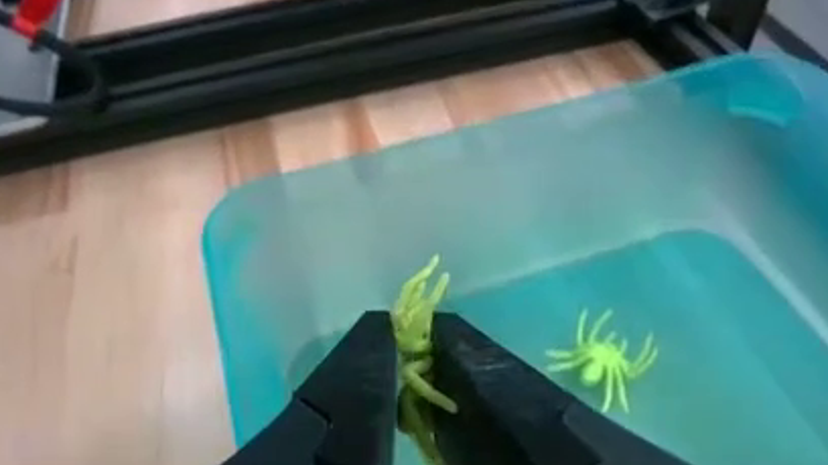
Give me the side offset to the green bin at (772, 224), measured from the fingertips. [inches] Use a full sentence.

Laterally, the green bin at (772, 224) lies away from the gripper tips by 5.1 in right.

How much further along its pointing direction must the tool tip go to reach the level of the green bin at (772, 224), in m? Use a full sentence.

The fingertips would draw level with the green bin at (772, 224) after a forward move of 0.115 m.

